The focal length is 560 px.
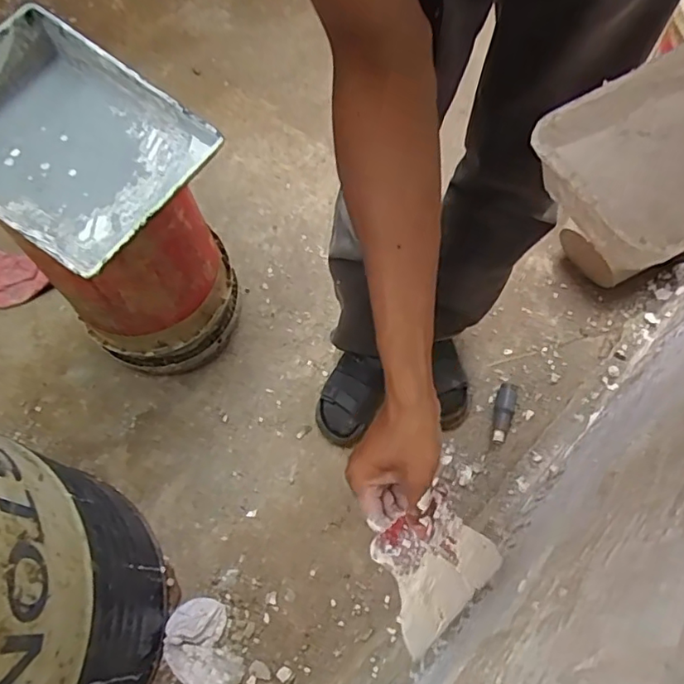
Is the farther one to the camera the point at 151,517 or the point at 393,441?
the point at 151,517

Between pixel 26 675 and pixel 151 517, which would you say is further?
pixel 151 517

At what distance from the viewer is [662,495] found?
401mm

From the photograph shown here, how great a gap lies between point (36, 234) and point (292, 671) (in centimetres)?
81.5

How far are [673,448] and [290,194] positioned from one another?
45.80 inches

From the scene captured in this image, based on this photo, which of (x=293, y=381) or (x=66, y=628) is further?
(x=293, y=381)

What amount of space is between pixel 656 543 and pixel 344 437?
0.767 m

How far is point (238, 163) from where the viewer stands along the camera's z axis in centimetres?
150.6

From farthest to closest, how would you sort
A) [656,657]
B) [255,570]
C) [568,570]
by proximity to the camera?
[255,570] → [568,570] → [656,657]

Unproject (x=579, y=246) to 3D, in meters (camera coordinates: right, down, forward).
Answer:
(0.567, -0.223, 1.363)

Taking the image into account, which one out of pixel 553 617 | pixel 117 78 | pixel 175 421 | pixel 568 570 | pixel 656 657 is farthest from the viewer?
pixel 175 421

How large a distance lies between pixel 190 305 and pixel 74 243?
29.0 cm

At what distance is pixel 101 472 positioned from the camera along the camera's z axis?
1.109 metres

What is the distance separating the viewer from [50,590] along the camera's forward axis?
2.022 ft

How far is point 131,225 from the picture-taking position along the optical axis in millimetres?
770

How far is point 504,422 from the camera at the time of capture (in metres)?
1.125

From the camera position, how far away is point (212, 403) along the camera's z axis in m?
1.171

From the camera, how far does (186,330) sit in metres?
1.073

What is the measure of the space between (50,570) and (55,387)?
0.676 metres

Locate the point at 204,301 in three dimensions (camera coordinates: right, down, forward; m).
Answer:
(-0.260, -0.073, 1.069)

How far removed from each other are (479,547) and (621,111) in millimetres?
364

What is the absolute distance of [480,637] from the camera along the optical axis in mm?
518

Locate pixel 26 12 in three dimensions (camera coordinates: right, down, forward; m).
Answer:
(-0.466, -0.481, 0.864)
